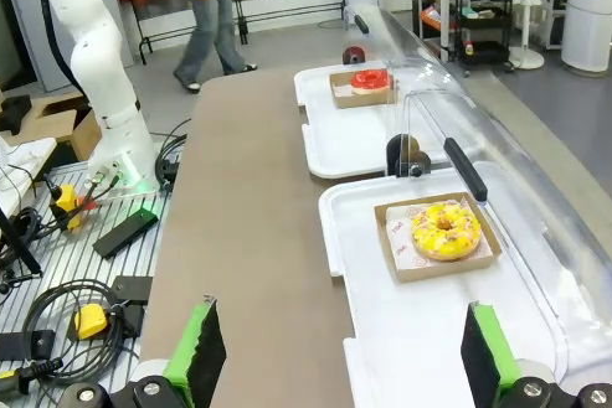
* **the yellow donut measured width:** 9.3 cm
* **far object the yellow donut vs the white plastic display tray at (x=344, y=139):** the white plastic display tray
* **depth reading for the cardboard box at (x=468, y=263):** 54.8 cm
